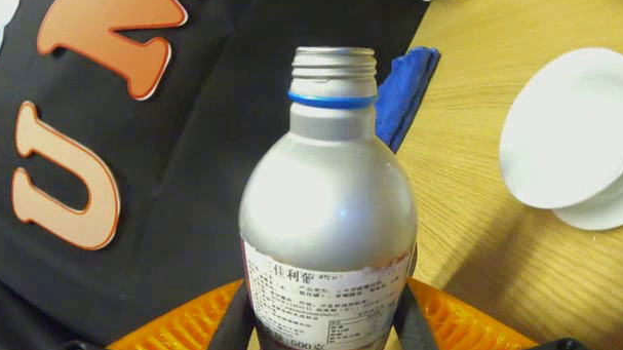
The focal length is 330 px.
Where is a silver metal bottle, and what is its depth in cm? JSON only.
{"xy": [327, 211], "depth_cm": 8.5}
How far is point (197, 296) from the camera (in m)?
0.60
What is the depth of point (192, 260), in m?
0.58
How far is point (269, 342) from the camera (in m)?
0.11
